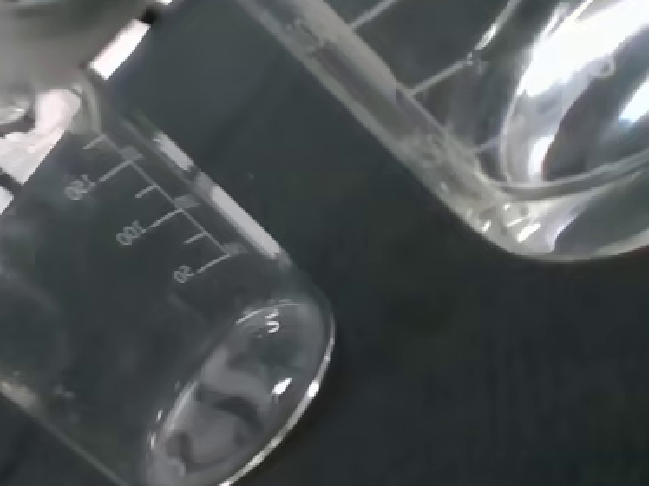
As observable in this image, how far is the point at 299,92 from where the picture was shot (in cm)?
36.7

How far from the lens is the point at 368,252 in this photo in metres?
0.251

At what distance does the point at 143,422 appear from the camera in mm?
222

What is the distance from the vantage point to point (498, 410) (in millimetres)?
181

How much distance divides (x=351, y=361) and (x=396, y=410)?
0.025 m

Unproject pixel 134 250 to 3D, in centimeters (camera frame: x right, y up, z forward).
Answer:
(-3.8, -0.2, 21.2)

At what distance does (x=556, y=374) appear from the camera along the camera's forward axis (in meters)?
0.178

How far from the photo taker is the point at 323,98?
346 mm

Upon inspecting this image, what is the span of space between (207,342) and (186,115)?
0.240m

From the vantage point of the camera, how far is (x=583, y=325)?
0.597 feet

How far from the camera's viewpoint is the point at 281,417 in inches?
8.72

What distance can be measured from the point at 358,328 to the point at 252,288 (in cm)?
2.4

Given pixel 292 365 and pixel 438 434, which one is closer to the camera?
pixel 438 434

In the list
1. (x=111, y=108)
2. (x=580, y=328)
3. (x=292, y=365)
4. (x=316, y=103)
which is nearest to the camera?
(x=580, y=328)

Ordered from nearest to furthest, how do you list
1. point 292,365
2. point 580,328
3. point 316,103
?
point 580,328
point 292,365
point 316,103

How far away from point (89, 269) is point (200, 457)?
0.047 meters

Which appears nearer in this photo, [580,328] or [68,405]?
[580,328]

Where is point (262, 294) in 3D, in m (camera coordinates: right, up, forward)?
(-0.013, -0.011, 0.229)

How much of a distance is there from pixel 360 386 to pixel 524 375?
4.2cm

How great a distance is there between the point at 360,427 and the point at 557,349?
4.3 centimetres

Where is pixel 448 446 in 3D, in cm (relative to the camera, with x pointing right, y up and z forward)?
(2.1, -3.4, 18.3)

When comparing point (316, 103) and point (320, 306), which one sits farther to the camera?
point (316, 103)

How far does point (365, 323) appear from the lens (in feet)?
0.752
